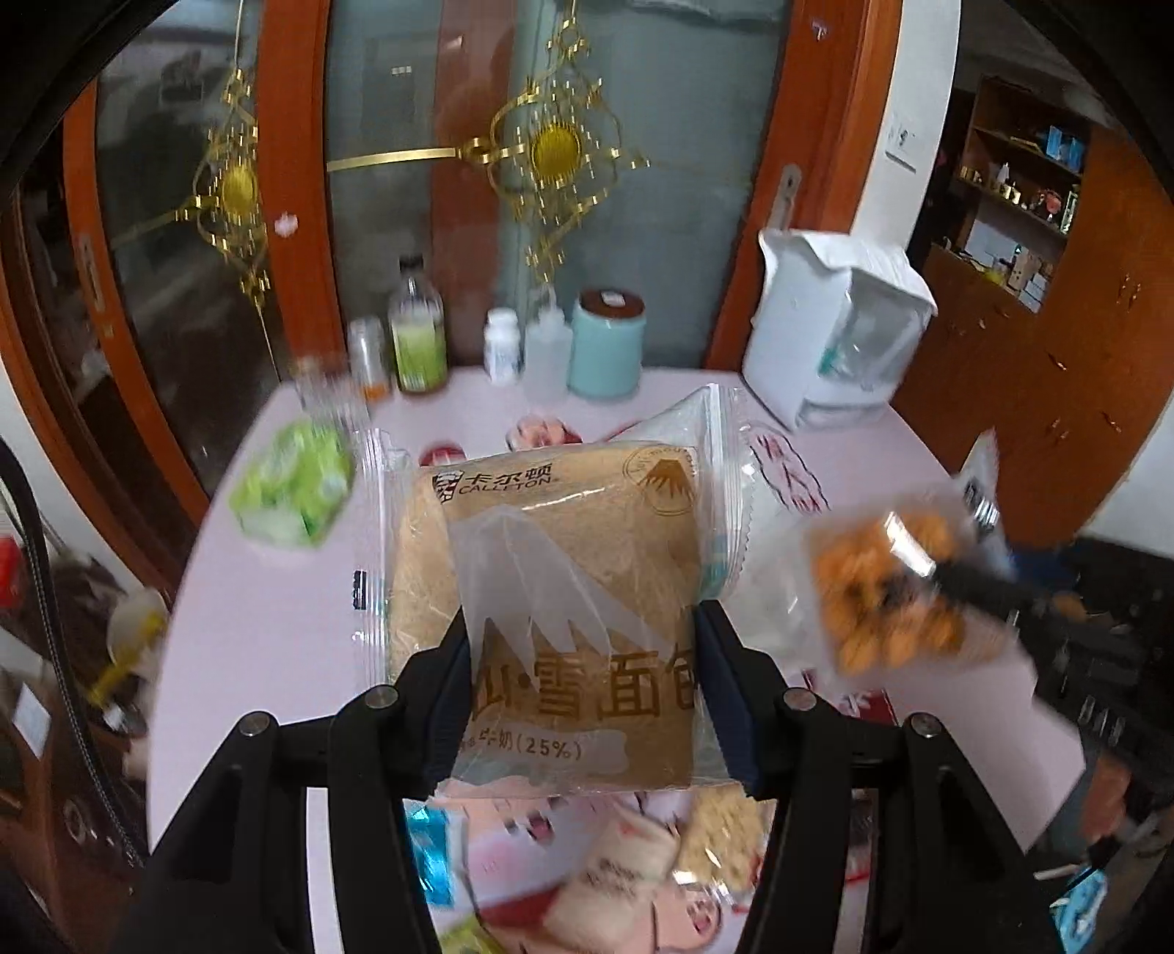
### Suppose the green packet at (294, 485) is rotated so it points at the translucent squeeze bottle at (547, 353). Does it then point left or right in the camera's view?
right

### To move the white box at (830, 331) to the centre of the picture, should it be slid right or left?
left

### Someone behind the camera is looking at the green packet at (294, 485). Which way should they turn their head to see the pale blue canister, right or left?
right

